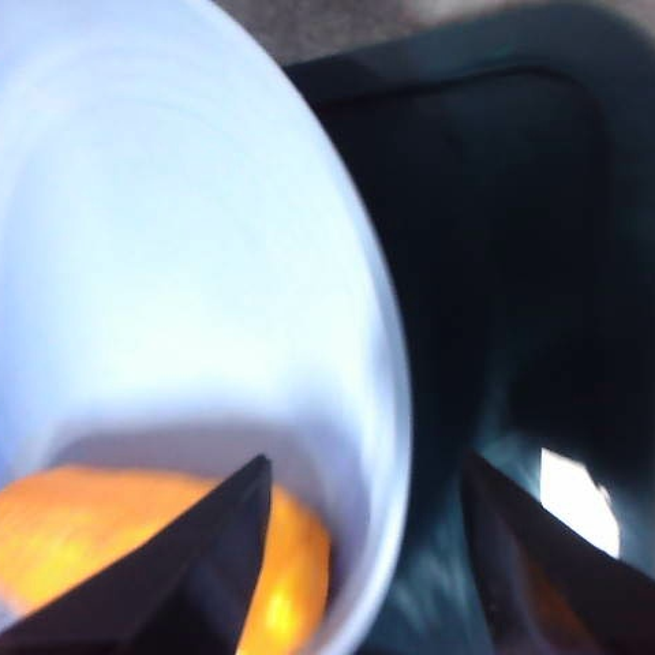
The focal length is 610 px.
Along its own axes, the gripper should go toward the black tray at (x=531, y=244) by 0.034 meters right and 0.041 meters up.
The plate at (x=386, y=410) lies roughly 0.022 meters from the fingertips.
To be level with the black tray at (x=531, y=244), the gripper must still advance 0.022 meters.
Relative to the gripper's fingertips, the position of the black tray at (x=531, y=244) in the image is higher.
